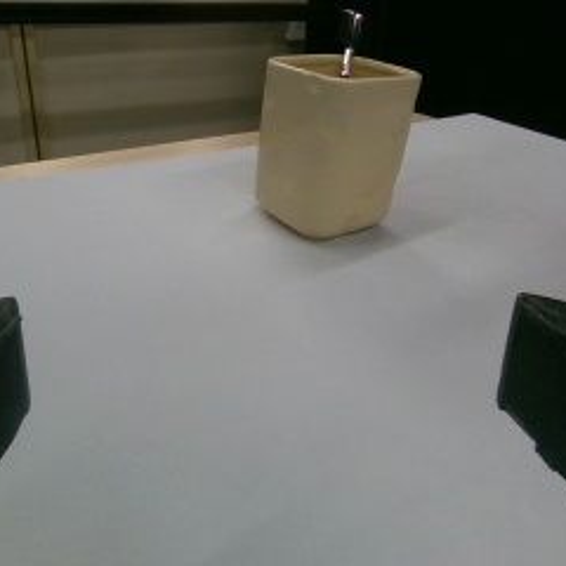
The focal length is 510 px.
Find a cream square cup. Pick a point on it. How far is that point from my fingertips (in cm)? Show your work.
Where the fingertips would meet: at (256, 317), depth ≈ 11.4 cm
Cream square cup: at (336, 121), depth ≈ 30.7 cm
Forward = object depth − fingertip depth = 30.7 − 11.4 = 19.3 cm
Right of the fingertips ≈ 6.4 cm
Down from the fingertips ≈ -10.5 cm
Total distance = √(forward² + right² + down²) = √(19.3² + 6.4² + (-10.5)²) = 22.9 cm
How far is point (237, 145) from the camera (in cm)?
59.7
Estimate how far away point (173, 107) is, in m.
1.680
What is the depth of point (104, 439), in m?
0.207
